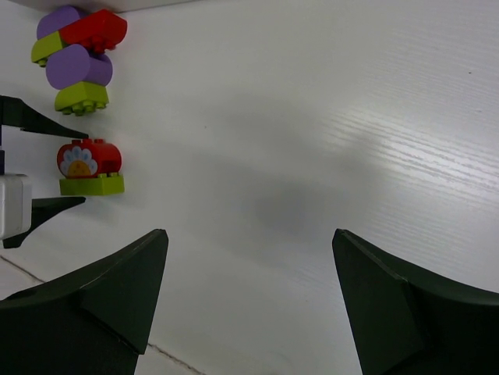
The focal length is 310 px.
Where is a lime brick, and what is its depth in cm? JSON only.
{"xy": [49, 44], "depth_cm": 32.3}
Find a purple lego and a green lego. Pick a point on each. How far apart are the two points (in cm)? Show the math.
Purple lego: at (72, 66), depth: about 31.7 cm
Green lego: at (103, 185), depth: about 32.7 cm
Gap across the image: about 12.8 cm
Depth gap = 32.7 - 31.7 = 1.0 cm
Distance = sqrt(gap across the image^2 + depth gap^2) = sqrt(12.8^2 + 1.0^2) = 12.8 cm
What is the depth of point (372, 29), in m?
0.252
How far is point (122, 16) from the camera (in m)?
0.325
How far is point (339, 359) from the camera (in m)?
0.298
